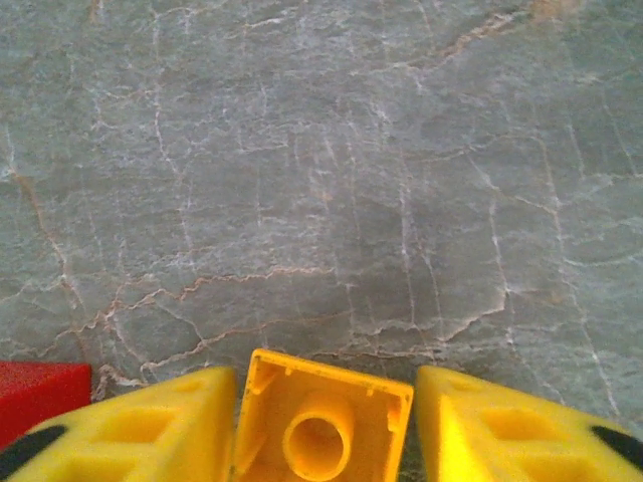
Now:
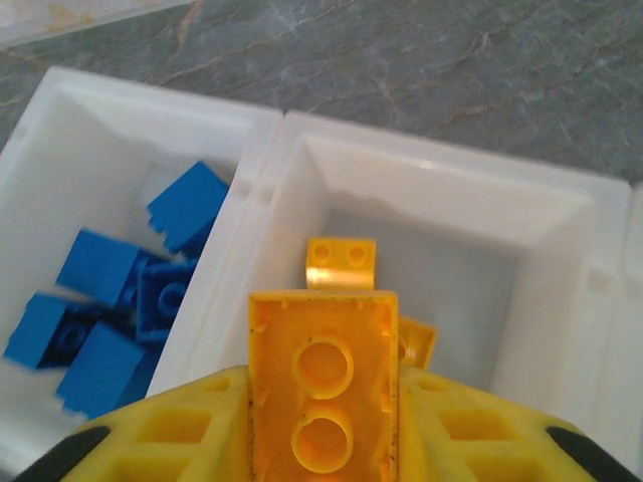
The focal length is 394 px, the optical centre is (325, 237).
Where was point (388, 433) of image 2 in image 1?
moved
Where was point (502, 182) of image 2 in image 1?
out of view
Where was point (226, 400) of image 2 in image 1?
on the gripper
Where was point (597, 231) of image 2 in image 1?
out of view
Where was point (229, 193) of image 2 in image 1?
out of view
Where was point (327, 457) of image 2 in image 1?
moved
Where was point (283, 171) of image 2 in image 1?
out of view
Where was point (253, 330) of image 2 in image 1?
moved
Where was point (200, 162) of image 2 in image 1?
out of view
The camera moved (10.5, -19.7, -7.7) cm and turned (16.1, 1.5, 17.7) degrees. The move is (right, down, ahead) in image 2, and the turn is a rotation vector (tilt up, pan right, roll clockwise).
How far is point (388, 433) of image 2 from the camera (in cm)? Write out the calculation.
Match in image 1: it moved, so can't triangulate
Depth by eye ≈ 8.0 cm
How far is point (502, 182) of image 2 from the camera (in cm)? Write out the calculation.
Match in image 1: out of view, so can't triangulate
Depth by eye ≈ 13.2 cm
